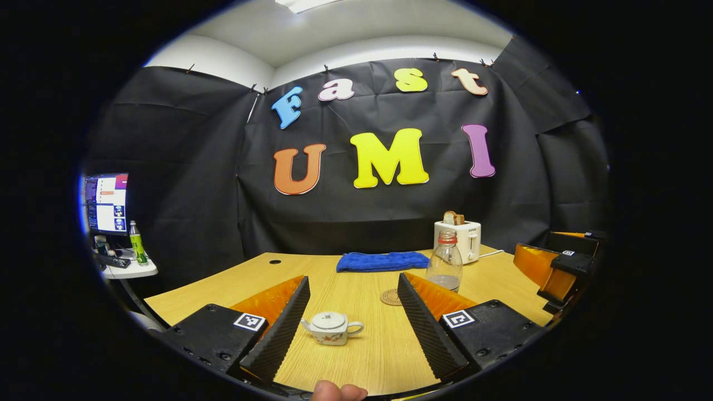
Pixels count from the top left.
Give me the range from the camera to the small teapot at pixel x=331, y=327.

0.199 m

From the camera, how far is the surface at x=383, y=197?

0.775 m

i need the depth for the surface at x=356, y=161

0.826 m

